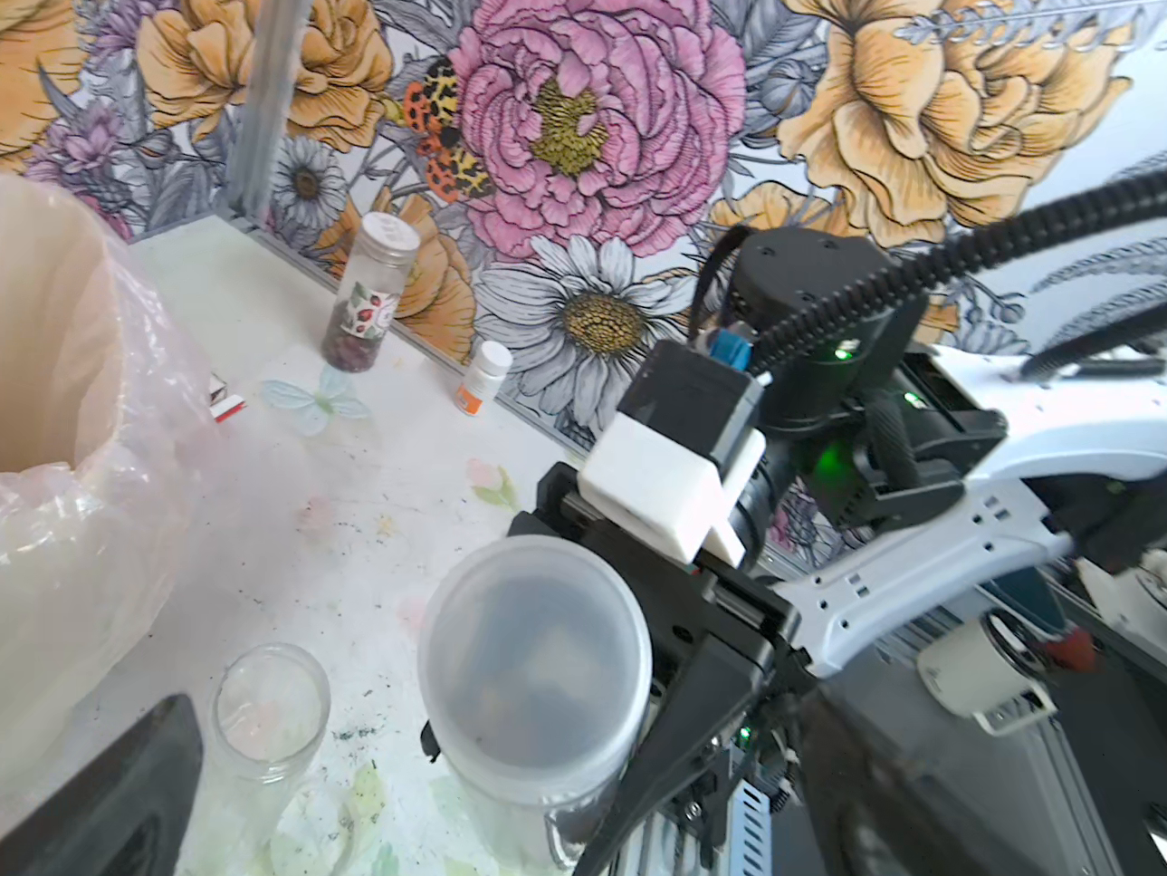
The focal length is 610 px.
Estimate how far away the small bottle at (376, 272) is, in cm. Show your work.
Real size ~ 17.6 cm
Edge pixels: (344, 371), (395, 216)
Size in the image = sqrt((395 - 344)**2 + (371 - 216)**2) = 163 px
Distance from the camera = focal length * real size / size in the image = 610 * 17.6 / 163 = 65.9 cm
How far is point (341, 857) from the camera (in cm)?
39.3
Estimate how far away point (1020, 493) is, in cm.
42.7
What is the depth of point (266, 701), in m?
0.276
